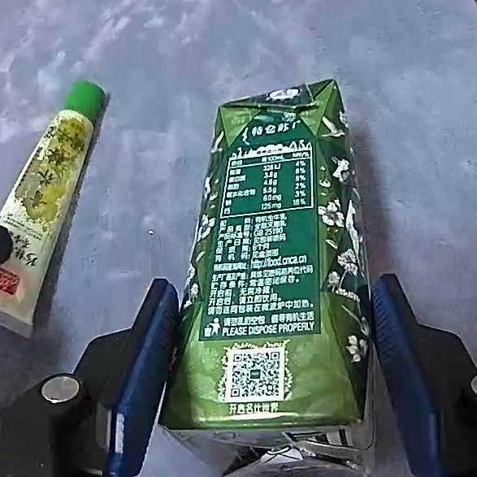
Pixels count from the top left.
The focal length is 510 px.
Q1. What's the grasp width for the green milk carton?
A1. The true width of the green milk carton is 46 millimetres.

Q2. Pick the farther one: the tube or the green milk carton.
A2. In this photo, of the tube and the green milk carton, the more distant one is the tube.

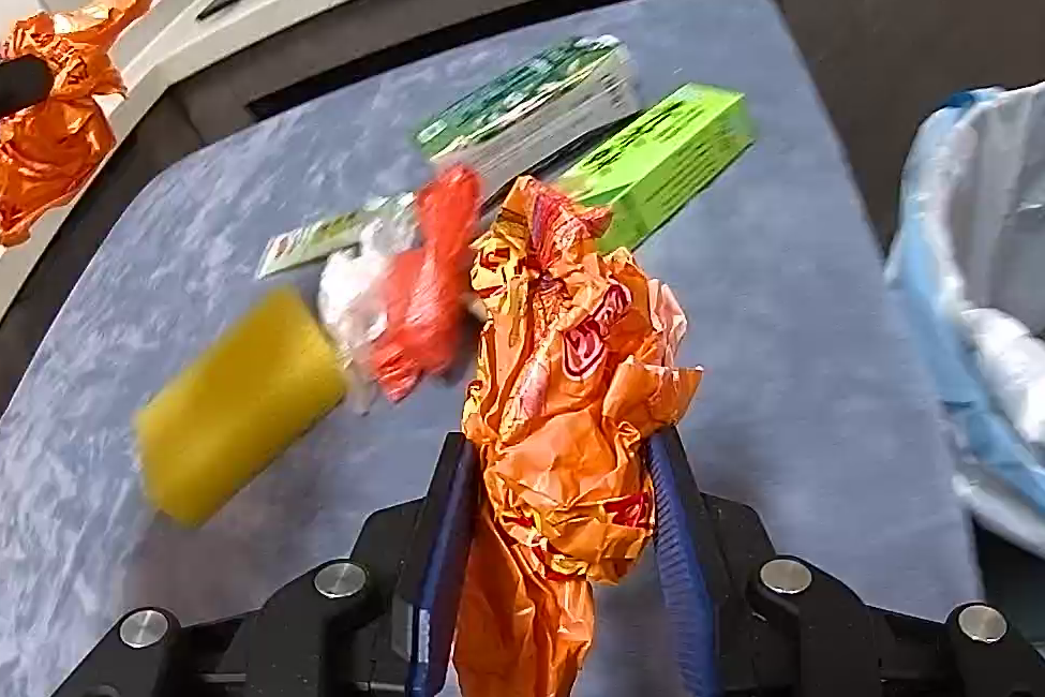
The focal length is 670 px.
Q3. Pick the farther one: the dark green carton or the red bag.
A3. In this photo, of the dark green carton and the red bag, the more distant one is the dark green carton.

